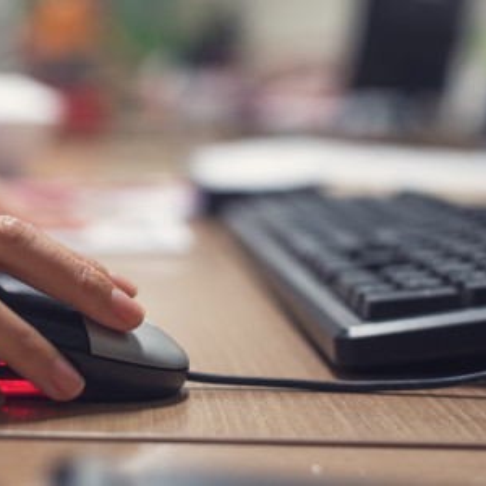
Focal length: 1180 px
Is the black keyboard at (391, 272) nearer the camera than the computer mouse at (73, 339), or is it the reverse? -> computer mouse
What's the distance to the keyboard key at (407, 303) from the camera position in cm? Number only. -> 44.8
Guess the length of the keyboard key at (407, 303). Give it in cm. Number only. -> 3.8
